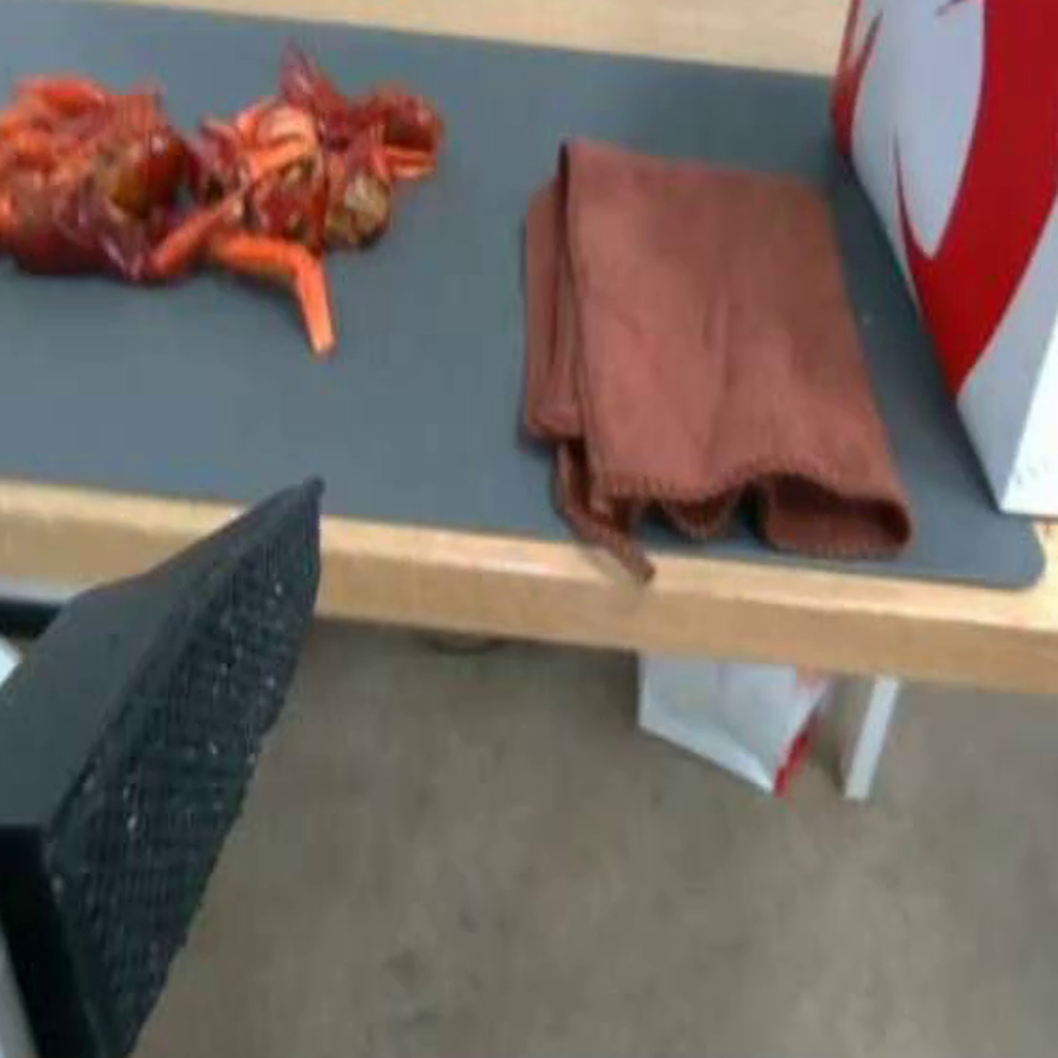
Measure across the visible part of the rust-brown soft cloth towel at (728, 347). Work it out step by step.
True size ≈ 12.9 cm
Opposite edges: (527, 366), (857, 335)
Size in pixels = √((857 - 527)² + (366 - 335)²) = 331 px
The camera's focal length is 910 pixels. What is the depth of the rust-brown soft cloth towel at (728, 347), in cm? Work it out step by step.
Distance from the camera = focal length · true size / size in pixels = 910 · 12.9 / 331 = 35.5 cm
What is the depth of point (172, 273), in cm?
36.1
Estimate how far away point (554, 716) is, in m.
1.184
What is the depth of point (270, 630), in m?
0.106
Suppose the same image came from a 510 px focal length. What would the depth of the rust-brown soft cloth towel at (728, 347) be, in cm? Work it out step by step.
Distance from the camera = focal length · true size / size in pixels = 510 · 12.9 / 331 = 19.9 cm
